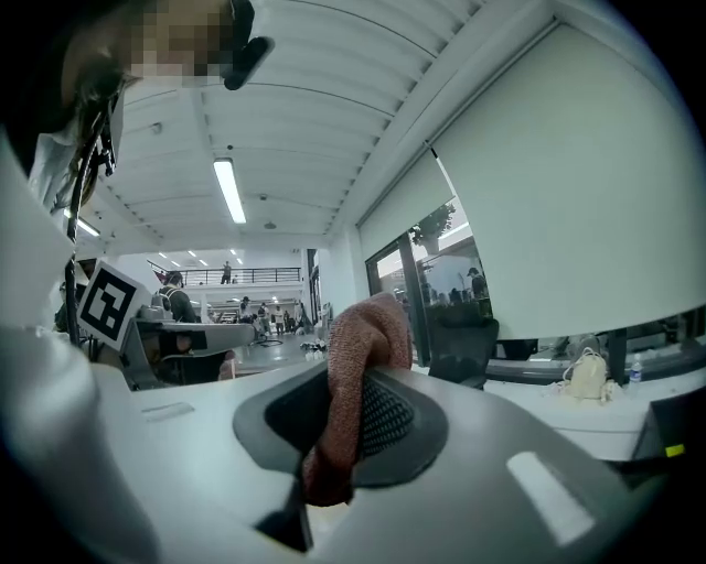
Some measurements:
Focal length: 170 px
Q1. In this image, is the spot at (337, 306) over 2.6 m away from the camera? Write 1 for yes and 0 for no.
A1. 1

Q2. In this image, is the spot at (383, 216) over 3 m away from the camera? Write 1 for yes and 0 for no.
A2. 0

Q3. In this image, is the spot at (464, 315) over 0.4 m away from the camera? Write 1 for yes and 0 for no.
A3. 1

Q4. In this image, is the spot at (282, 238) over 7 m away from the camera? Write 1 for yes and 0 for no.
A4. 0

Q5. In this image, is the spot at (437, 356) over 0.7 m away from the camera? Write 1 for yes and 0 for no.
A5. 1

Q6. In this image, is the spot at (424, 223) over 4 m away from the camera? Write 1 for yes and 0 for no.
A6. 0

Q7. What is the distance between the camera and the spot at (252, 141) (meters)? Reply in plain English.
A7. Around 1.35 m.

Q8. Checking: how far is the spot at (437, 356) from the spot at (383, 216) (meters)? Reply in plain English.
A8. About 1.83 m.

